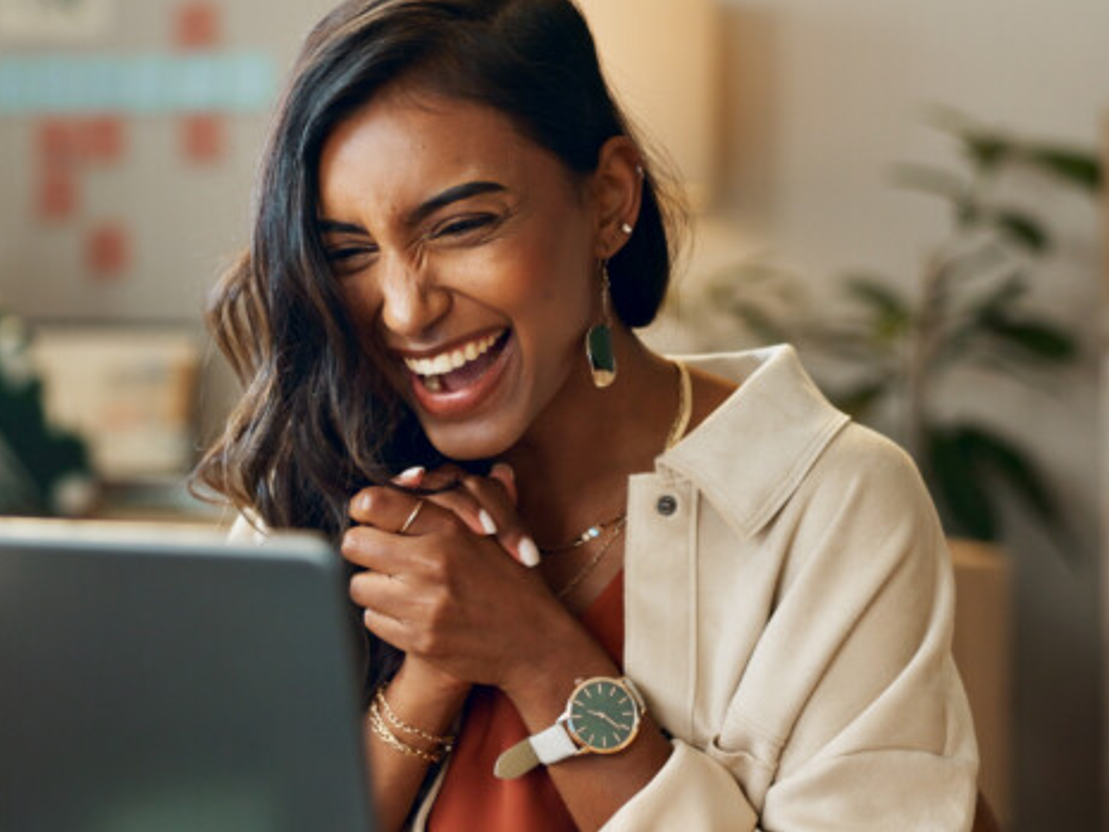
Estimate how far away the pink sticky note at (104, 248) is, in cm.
390.2
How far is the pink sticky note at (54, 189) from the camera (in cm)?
393.4
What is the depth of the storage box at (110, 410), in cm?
365.6
